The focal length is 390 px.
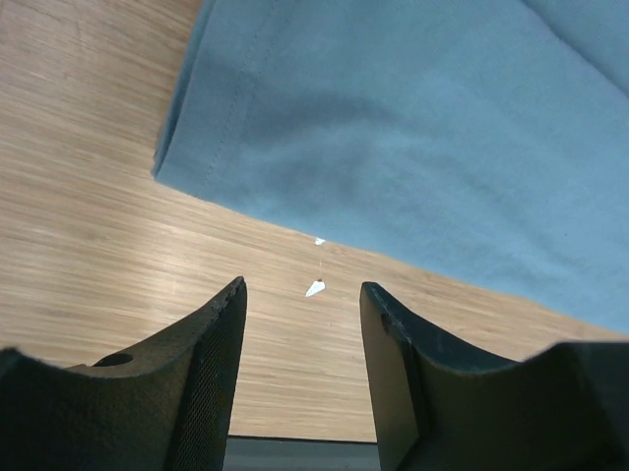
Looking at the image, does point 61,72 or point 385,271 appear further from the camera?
point 385,271

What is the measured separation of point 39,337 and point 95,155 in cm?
14.4

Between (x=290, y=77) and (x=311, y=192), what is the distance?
53 millimetres

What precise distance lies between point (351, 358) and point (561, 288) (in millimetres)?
162

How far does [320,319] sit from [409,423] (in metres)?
0.188

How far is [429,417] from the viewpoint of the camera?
6.5cm

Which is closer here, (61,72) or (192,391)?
(192,391)

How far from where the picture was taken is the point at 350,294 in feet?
0.824

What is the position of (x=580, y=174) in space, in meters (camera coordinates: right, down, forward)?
(0.144, -0.033, 0.207)

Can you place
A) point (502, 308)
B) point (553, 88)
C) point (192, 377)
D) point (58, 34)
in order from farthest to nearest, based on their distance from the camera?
1. point (502, 308)
2. point (553, 88)
3. point (58, 34)
4. point (192, 377)

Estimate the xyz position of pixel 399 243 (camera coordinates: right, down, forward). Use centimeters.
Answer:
(4.7, 0.4, 21.3)

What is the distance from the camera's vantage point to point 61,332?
0.236m

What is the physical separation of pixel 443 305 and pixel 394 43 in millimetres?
187

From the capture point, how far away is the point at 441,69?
15.7cm

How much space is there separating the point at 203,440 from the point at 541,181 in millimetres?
206

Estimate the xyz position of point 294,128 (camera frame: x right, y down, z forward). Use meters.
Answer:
(-0.008, -0.046, 0.167)

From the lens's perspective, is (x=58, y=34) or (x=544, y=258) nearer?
(x=58, y=34)

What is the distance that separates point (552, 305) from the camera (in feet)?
0.897

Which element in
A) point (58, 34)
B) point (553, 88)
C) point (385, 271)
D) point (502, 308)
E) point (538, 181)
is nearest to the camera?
point (58, 34)

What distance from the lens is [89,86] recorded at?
0.473 feet

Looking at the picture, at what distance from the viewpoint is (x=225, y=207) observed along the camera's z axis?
17.3 cm

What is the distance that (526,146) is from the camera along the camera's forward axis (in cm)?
19.0

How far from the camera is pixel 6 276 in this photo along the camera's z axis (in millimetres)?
200
